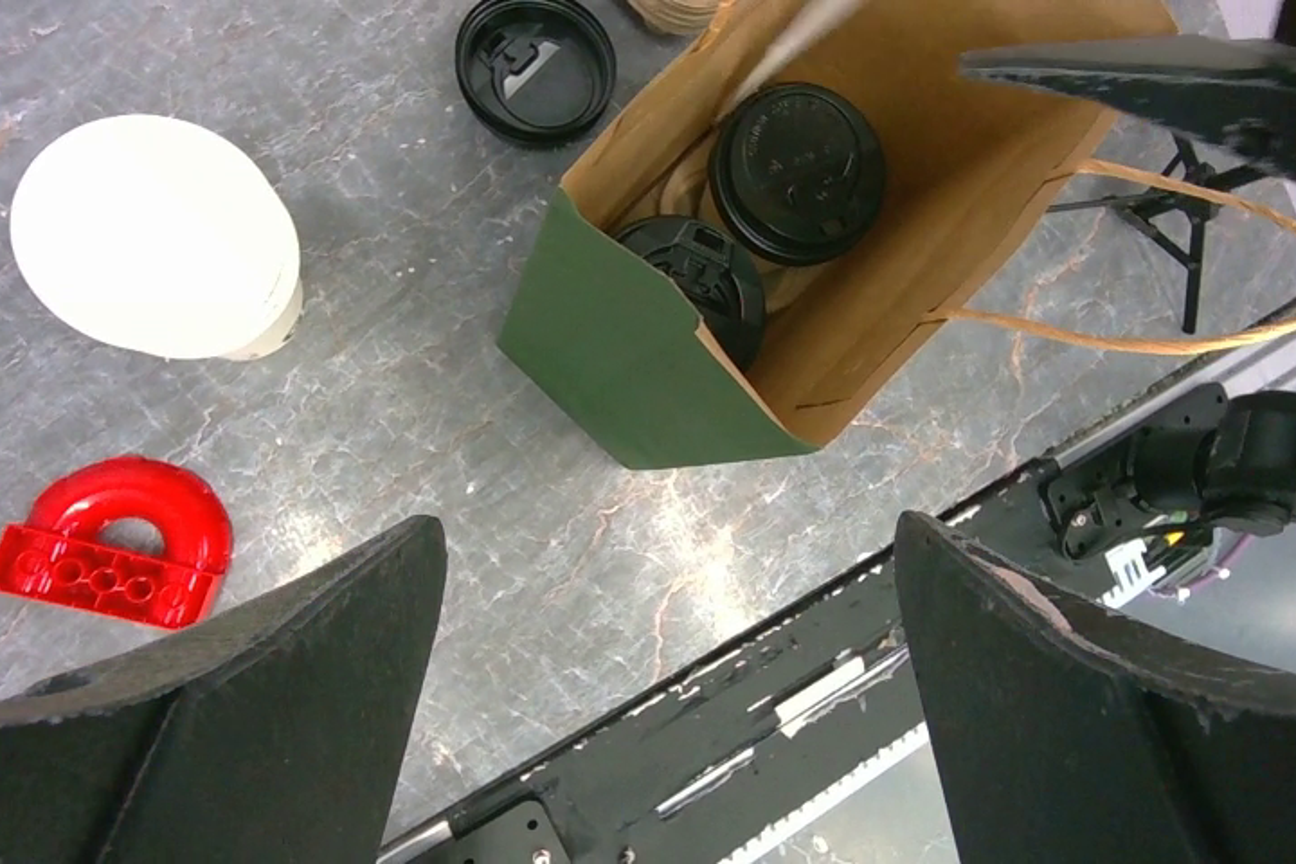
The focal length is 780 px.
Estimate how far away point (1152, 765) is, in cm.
6.8
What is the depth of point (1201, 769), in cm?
6.2
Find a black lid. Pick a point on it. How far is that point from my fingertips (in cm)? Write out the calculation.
Where the fingertips would meet: pixel (666, 532), depth ~ 14.9 cm
Black lid: pixel (533, 44), depth ~ 46.3 cm
Ahead = object depth - fingertip depth = 46.3 - 14.9 = 31.4 cm
Right of the fingertips ~ -8.3 cm
Down from the fingertips ~ -25.2 cm
Total distance = sqrt(ahead**2 + right**2 + down**2) = sqrt(31.4**2 + (-8.3)**2 + (-25.2)**2) = 41.1 cm
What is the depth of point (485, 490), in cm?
46.1
